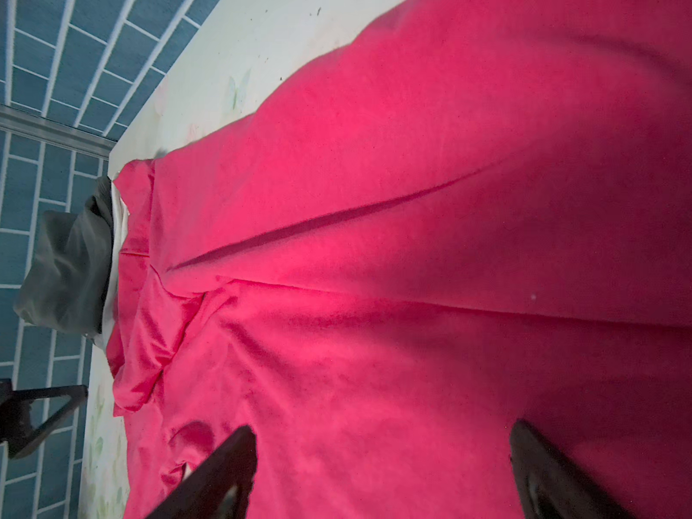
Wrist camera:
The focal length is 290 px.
depth of the fabric at (450, 270)
Maybe 106 mm.

distance the fabric at (450, 270) and the spot at (604, 106)
~64 mm

Find the real distance, not the image one, between the spot at (629, 283) and the spot at (523, 77).
Best guess: 69 mm.

the camera and the spot at (597, 193) more than 200 mm apart?
Nope

I'd like the distance from the camera to the spot at (237, 236).
Somewhere near 214 mm.

Which of these is closer to the viewer: the spot at (332, 479) or the spot at (483, 450)?
That's the spot at (483, 450).

depth of the spot at (604, 106)
Close to 78 mm.

I'm wondering how far the spot at (597, 193) is from the spot at (332, 479).
approx 157 mm

